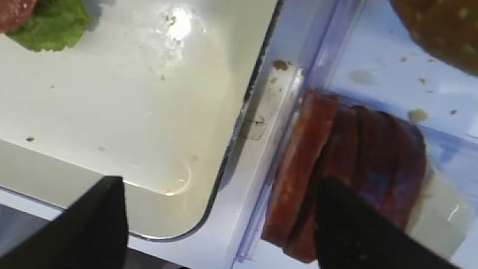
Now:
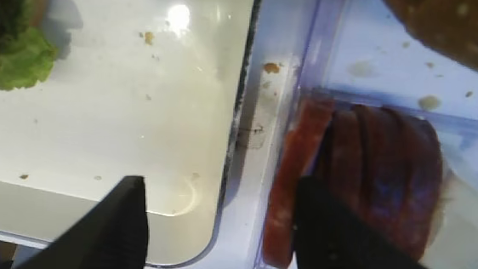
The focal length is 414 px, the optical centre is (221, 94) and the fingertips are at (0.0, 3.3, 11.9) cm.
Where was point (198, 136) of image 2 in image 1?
[204, 121]
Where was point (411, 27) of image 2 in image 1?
[415, 33]
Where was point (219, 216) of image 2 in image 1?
[213, 195]
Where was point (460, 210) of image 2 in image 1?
[437, 206]
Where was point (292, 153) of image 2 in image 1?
[307, 136]
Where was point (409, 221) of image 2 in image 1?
[392, 210]
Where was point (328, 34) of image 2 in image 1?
[336, 41]
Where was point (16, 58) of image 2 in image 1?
[51, 21]
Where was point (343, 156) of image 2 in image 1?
[341, 143]
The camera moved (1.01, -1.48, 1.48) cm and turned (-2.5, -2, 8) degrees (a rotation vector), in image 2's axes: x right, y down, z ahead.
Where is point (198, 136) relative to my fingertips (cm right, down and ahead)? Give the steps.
In image 1: (204, 121)
Lens distortion: small
With the camera's turn undone = (204, 121) rotated by (2.5, 2, -8) degrees = (221, 104)
Shift in y = 104 - 136 = -32 px
Pixels from centre = 104 - 94 = 10 px
Depth = (focal length * move down - pixels from centre * move ahead) / shift = (414 * (-1.48) - 10 * 1.48) / (-32) = (-612.72 - 14.8) / (-32) = -627.52 / (-32) = 19.6 cm
Right of the camera = (x - centre x) * depth / focal length = (198 - 221) * 19.6 / 414 = -1.1 cm
Down from the camera = (y - centre y) * depth / focal length = (136 - 94) * 19.6 / 414 = 2.0 cm
From the fingertips = (right, down, depth) - fingertips = (-1.1, 2.0, 19.6) - (0.0, 3.3, 11.9) = (-1.1, -1.3, 7.7) cm
Would closing now pinch that exact spot? no
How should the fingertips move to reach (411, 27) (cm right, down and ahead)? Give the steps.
In image 1: (415, 33)
Lens distortion: small
With the camera's turn undone = (415, 33) rotated by (2.5, 2, -8) degrees = (423, -15)
Shift in y = -15 - 27 = -42 px
Pixels from centre = -15 - 94 = -109 px
Depth = (focal length * move down - pixels from centre * move ahead) / shift = (414 * (-1.48) - (-109) * 1.48) / (-42) = (-612.72 - (-161.32)) / (-42) = -451.4 / (-42) = 10.7 cm
Right of the camera = (x - centre x) * depth / focal length = (411 - 221) * 10.7 / 414 = 4.9 cm
Down from the camera = (y - centre y) * depth / focal length = (27 - 94) * 10.7 / 414 = -1.7 cm
From the fingertips = (right, down, depth) - fingertips = (4.9, -1.7, 10.7) - (0.0, 3.3, 11.9) = (4.9, -5.0, -1.2) cm
Would closing now pinch that exact spot? no
